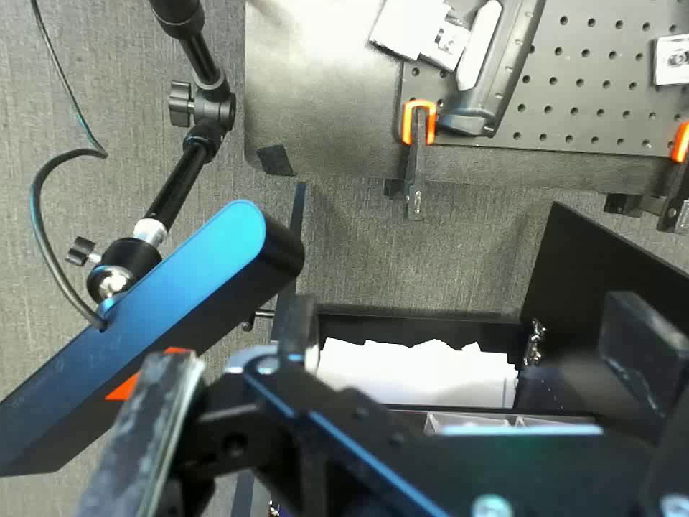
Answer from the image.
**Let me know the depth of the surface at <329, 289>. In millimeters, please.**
about 1367mm

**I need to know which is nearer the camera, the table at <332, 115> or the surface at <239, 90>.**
the table at <332, 115>

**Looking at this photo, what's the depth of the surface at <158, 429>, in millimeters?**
about 97mm

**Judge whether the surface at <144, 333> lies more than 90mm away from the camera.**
yes

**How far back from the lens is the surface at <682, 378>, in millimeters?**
about 121mm

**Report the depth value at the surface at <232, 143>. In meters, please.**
about 1.237m

